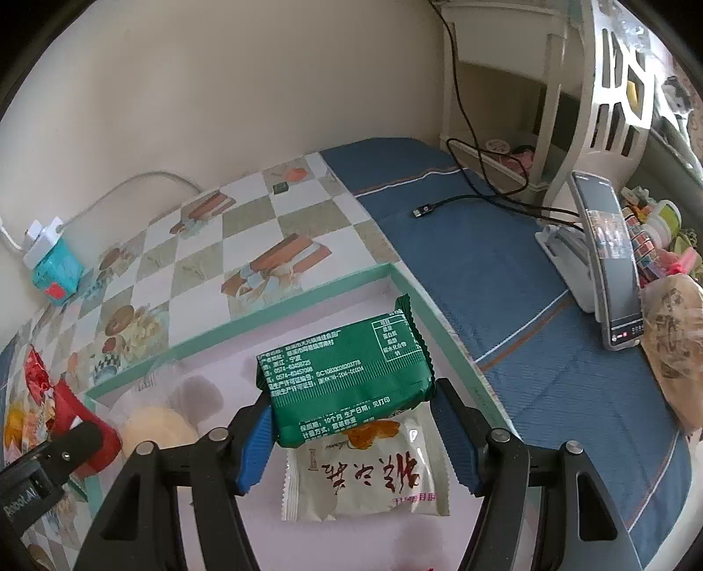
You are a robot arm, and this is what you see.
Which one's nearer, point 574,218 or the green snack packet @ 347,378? the green snack packet @ 347,378
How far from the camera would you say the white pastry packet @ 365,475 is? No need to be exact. 12 cm
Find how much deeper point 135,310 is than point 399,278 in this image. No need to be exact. 4 cm
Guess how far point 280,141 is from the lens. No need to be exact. 35 cm
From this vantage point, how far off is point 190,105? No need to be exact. 24 cm
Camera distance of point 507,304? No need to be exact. 19 cm
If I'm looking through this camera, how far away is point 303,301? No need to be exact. 18 cm
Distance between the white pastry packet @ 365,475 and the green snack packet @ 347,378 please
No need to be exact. 6 cm
